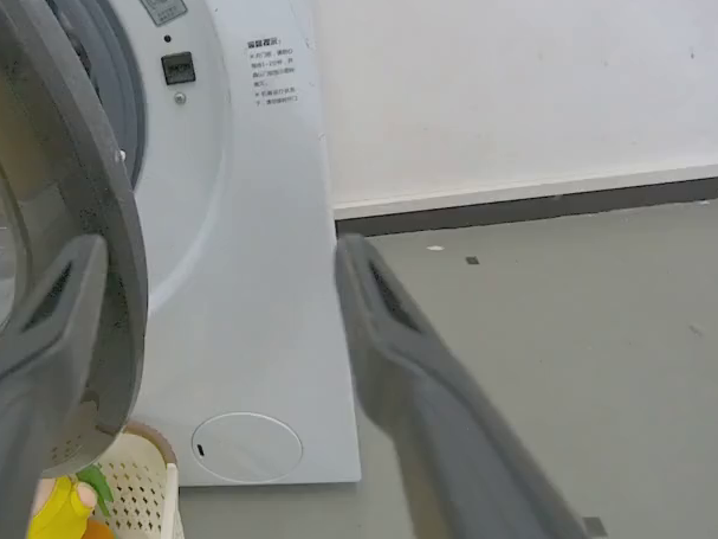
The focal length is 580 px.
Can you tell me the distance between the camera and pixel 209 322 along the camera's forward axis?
505mm

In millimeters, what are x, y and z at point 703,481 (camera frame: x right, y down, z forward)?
(332, 207, 674)

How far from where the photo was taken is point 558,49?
92.1 cm

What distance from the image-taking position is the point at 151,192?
445mm

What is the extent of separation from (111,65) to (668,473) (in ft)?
2.181

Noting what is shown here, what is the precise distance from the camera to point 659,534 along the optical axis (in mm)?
629

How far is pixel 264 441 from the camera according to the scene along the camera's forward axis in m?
0.596

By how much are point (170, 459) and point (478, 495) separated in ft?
1.658

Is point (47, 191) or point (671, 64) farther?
point (671, 64)

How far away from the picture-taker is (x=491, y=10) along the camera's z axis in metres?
0.875

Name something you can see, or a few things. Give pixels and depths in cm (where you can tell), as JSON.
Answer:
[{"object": "grey rubber ring", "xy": [114, 56]}, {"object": "washing machine", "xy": [248, 274], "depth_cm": 48.0}]

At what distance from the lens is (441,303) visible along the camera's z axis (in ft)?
2.999

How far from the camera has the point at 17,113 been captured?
0.674ft

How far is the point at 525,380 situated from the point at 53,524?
0.564m

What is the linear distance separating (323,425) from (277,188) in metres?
0.264

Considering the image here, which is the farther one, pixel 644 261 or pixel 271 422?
pixel 644 261

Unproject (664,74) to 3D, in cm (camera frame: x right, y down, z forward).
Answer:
(44.6, -29.3, 96.4)

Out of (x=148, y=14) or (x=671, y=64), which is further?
(x=671, y=64)
